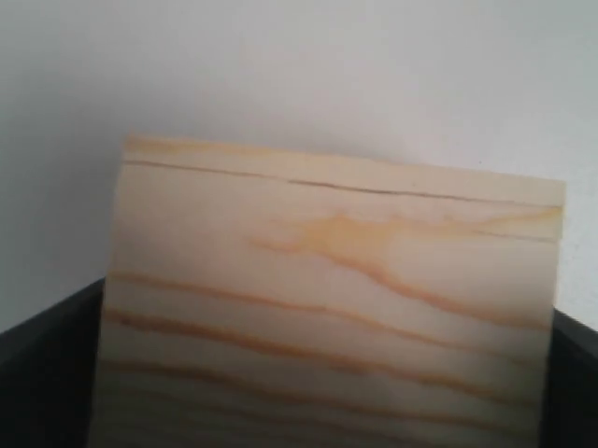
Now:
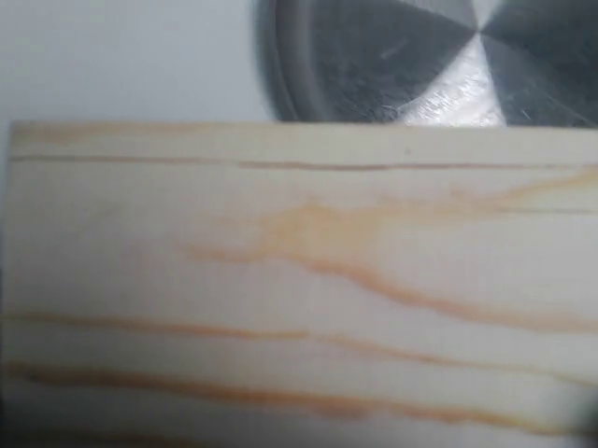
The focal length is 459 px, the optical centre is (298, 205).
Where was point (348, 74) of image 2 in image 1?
out of view
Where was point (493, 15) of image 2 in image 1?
out of view
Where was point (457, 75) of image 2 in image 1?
out of view
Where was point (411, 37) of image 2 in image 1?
out of view
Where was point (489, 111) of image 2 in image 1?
out of view
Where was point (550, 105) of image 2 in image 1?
out of view
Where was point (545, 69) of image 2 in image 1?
out of view
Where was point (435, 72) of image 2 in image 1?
out of view
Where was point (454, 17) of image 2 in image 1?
out of view
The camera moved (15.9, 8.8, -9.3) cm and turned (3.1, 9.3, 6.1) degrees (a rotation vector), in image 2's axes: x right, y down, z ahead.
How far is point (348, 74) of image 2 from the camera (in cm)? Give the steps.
Match in image 1: out of view, so can't triangulate
Depth by eye ≈ 27.2 cm
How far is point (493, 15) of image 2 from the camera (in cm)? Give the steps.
Match in image 1: out of view, so can't triangulate
Depth by eye ≈ 28.3 cm
